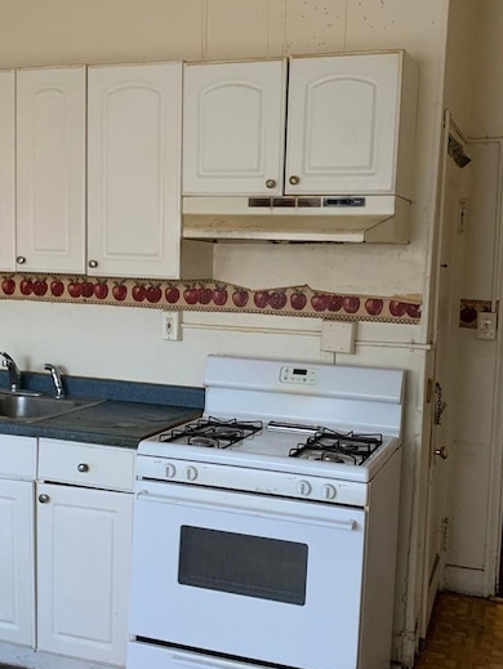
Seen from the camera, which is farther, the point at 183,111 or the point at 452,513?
the point at 452,513

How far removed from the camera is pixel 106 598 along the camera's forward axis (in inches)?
111

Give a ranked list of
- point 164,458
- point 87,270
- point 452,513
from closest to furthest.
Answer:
point 164,458
point 87,270
point 452,513

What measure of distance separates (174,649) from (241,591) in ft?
1.03

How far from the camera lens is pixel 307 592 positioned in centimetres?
248

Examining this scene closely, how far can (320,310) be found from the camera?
3.14 meters

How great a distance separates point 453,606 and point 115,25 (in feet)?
8.99

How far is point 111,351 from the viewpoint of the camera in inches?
136

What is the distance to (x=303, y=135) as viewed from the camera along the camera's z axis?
9.15 feet

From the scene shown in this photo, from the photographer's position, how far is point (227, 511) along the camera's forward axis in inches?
101

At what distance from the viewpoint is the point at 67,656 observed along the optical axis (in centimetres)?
292

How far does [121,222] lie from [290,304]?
0.68 meters

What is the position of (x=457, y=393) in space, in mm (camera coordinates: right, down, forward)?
(898, 259, 3765)

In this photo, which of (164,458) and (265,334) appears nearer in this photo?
(164,458)

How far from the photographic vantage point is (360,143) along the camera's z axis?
274 centimetres

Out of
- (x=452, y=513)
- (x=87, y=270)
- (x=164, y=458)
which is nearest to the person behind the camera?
(x=164, y=458)

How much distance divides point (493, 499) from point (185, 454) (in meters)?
1.74

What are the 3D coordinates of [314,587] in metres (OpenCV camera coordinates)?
(0.18, 0.73, 2.47)

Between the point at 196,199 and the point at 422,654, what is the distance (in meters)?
1.86

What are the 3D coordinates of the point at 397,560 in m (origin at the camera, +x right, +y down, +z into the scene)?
(0.52, 0.80, 3.06)

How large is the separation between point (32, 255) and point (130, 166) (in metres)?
0.52

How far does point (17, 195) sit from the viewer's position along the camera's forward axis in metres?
3.21

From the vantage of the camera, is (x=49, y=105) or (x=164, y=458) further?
(x=49, y=105)
